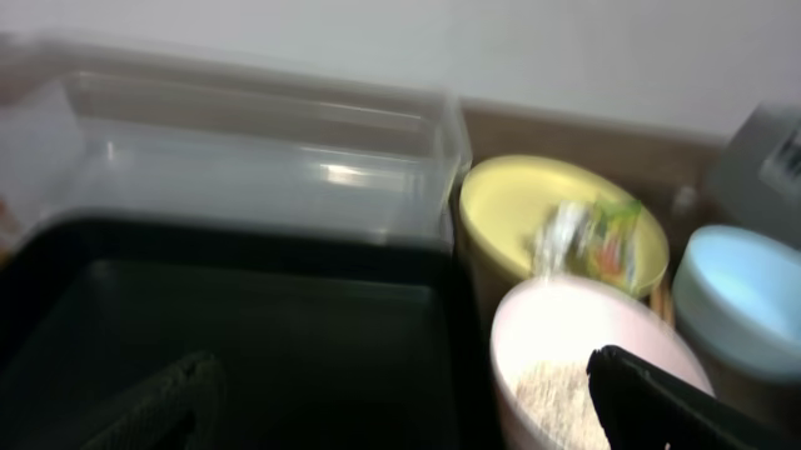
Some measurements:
Need the left-right offset of the light blue bowl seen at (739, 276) wrt the fingertips. Round it. Answer in a sentence.
In the left-right direction, the light blue bowl is displaced from the claw by 11 inches to the right.
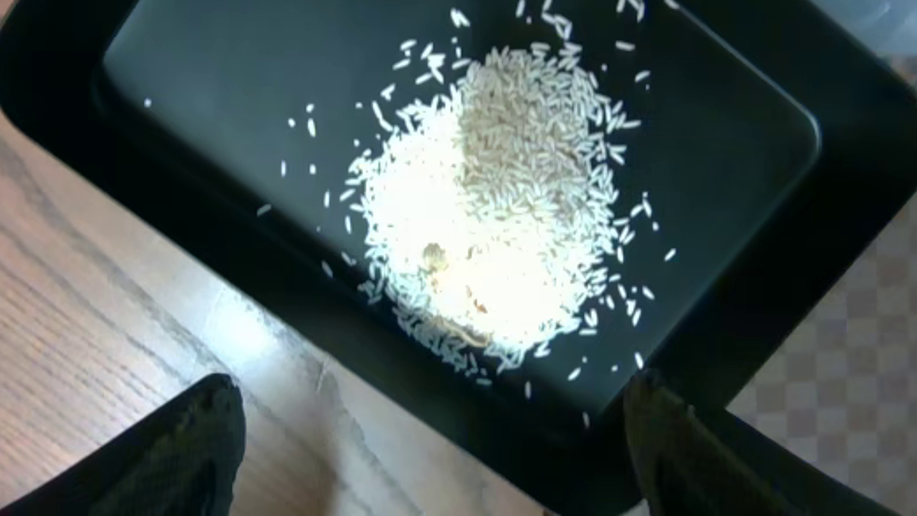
Need the left-right offset of the black tray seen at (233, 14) wrt the fingertips. Round it. Answer in a sentence.
In the left-right direction, the black tray is displaced from the claw by 3 inches to the left.
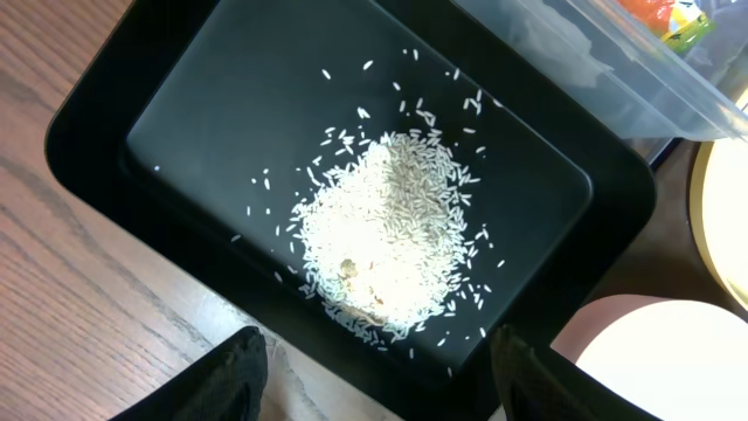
Need the left-right offset of the black tray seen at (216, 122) wrt the fingertips. Round it. Answer in a sentence.
In the left-right direction, the black tray is displaced from the claw by 4 inches to the left.
